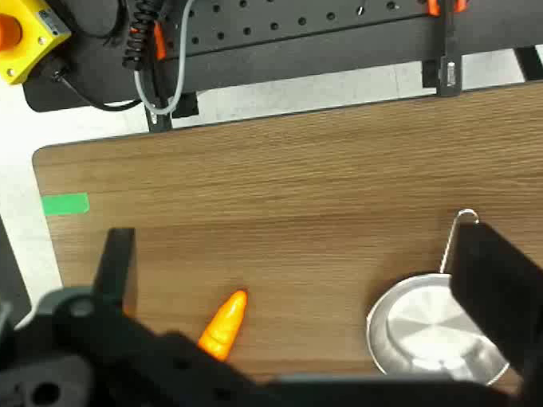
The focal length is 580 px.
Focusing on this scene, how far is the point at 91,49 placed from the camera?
0.577 meters

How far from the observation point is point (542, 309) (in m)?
0.133

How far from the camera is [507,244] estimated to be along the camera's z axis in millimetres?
150

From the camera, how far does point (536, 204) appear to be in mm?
588

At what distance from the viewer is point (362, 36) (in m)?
0.536

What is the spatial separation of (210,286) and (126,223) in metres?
0.120

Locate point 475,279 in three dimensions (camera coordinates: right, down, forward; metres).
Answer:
(0.051, 0.019, 0.159)

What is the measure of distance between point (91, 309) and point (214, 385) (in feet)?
0.120

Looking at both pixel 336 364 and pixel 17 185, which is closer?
pixel 336 364

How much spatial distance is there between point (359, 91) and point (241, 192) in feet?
2.058

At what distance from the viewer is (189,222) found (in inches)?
25.37

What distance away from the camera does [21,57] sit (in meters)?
0.531

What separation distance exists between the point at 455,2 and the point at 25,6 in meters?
0.377

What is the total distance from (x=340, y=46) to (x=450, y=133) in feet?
0.434

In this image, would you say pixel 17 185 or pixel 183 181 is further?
pixel 17 185

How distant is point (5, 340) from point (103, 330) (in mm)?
18

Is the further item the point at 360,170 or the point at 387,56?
the point at 360,170

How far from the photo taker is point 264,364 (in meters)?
0.686

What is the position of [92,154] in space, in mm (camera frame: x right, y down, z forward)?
(-201, -54, 634)

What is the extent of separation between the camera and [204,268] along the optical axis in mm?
662

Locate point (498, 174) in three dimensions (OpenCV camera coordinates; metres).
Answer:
(0.209, -0.028, 0.580)

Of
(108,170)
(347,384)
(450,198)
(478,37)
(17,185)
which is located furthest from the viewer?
(17,185)

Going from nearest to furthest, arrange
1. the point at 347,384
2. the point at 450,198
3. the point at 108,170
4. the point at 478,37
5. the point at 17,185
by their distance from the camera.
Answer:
the point at 347,384, the point at 478,37, the point at 450,198, the point at 108,170, the point at 17,185
